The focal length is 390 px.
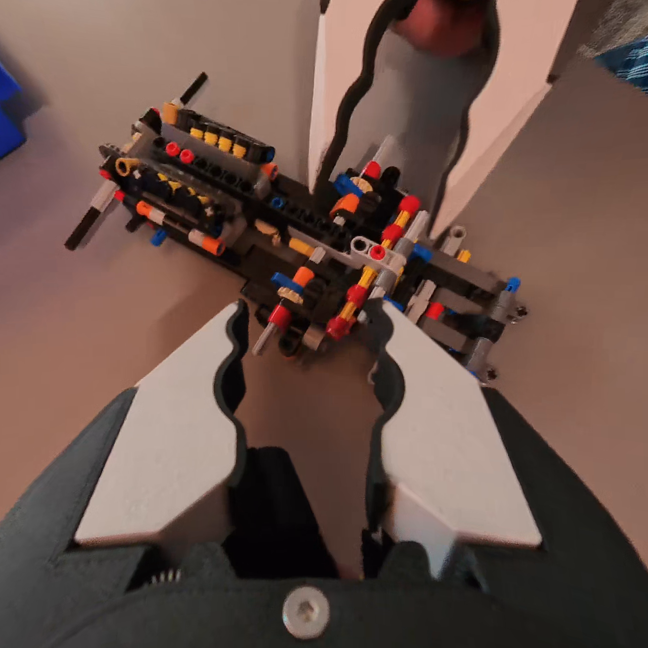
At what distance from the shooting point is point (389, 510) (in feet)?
0.23

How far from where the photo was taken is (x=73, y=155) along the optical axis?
21.9cm

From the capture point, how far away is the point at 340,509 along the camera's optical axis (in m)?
0.16

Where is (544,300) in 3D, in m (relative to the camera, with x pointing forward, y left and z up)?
(0.188, -0.104, 0.010)

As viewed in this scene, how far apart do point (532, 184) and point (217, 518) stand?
0.704 feet

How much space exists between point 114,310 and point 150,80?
0.467 ft

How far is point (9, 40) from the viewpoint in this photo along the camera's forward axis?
24.4 centimetres

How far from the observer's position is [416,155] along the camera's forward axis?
0.21m

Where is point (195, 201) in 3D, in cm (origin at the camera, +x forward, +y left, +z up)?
(16.4, 5.5, 5.1)

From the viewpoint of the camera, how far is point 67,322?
0.624ft

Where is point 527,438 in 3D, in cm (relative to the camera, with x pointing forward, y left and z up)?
(7.9, -4.1, -2.4)

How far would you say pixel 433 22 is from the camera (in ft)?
0.60

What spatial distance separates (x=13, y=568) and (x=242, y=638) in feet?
0.12

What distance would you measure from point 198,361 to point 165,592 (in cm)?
5.8

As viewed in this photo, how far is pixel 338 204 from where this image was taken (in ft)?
0.58

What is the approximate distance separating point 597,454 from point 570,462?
0.039 ft

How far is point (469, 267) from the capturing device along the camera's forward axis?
0.575 feet
